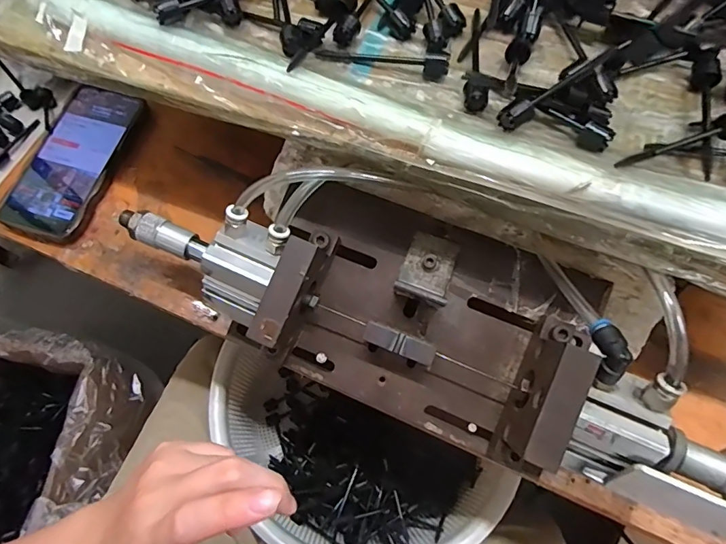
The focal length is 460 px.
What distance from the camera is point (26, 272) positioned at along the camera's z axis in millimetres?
1118

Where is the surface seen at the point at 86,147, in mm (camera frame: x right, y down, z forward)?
(-261, -117, 414)

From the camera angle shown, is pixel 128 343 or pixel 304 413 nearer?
pixel 304 413

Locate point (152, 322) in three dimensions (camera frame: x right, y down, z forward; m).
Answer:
(-0.692, 0.167, 1.458)

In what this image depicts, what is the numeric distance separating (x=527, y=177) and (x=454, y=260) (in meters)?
0.093

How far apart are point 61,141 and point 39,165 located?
31 mm

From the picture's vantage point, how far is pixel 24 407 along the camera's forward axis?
2.469 feet

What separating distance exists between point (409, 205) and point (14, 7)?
320mm

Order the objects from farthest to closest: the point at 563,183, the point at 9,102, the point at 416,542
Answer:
1. the point at 416,542
2. the point at 9,102
3. the point at 563,183

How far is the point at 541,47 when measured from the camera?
0.319 meters

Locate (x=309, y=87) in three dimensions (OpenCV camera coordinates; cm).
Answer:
(-3.3, -11.2, 27.6)

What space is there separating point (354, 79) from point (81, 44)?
0.623 feet

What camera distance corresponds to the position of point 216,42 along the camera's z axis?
0.298 m

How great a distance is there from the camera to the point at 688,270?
271 millimetres

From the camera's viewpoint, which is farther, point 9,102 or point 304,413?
point 304,413

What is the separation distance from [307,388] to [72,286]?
0.967m

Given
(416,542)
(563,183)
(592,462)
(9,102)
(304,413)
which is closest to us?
(563,183)

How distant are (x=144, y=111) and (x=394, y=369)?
0.343 m

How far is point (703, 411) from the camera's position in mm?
370

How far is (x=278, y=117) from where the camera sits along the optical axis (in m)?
0.286

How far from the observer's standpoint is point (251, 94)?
285mm

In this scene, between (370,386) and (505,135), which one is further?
(370,386)

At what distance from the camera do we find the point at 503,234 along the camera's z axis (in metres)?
0.361
